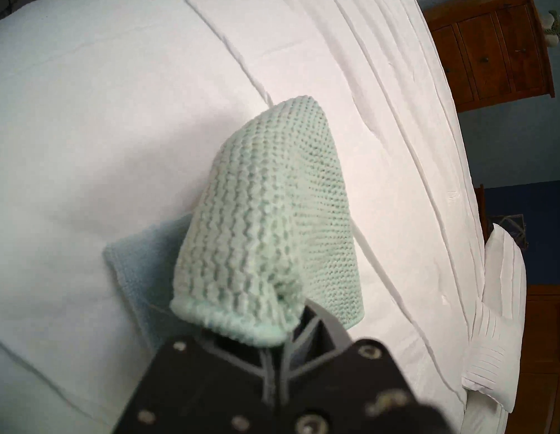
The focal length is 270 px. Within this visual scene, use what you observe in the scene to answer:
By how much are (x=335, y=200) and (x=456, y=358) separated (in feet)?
2.46

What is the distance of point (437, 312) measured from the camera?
1.607 ft

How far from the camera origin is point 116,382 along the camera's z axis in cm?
11.1

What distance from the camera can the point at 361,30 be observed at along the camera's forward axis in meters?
0.36

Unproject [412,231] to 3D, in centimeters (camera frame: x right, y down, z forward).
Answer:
(20.3, 2.1, 40.6)

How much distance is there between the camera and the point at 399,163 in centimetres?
39.1

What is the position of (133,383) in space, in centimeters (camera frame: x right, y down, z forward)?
(-7.0, 8.0, 11.5)

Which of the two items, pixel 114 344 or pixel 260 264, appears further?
pixel 114 344

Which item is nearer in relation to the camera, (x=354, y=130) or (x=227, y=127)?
(x=227, y=127)

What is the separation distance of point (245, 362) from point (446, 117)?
2.800 ft

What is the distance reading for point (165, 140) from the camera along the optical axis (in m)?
0.14

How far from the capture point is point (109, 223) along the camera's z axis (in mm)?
120

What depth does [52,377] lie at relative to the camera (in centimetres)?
9.3

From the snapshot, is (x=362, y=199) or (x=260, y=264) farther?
(x=362, y=199)

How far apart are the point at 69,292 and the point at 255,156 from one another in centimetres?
9.9

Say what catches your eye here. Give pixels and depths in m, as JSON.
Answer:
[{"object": "green towel", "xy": [266, 225], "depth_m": 0.086}]

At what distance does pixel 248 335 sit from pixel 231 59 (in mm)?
184

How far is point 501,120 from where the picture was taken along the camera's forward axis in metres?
1.88
